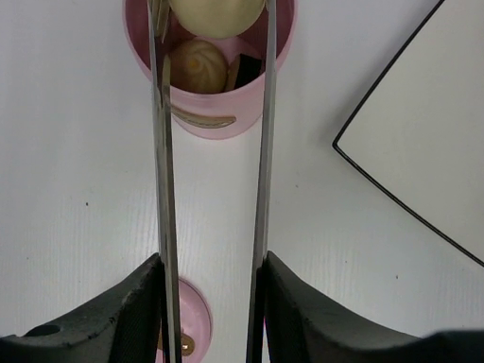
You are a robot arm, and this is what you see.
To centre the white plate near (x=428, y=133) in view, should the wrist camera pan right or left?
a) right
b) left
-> a
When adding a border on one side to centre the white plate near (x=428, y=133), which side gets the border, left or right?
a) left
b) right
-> b
